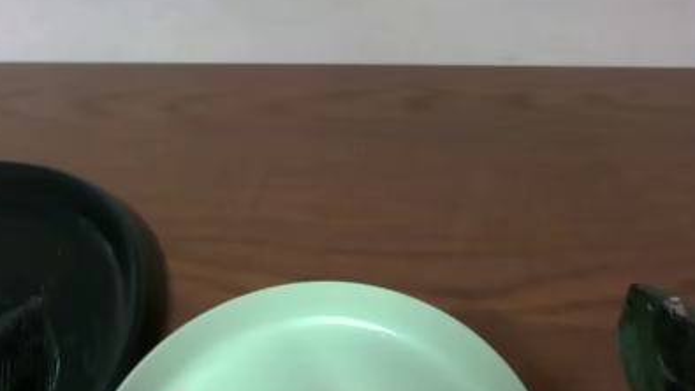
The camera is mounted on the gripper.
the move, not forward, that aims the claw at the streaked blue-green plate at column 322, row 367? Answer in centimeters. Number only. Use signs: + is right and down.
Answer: [0.0, 14.7]
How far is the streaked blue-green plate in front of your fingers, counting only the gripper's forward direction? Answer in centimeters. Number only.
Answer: 13.3
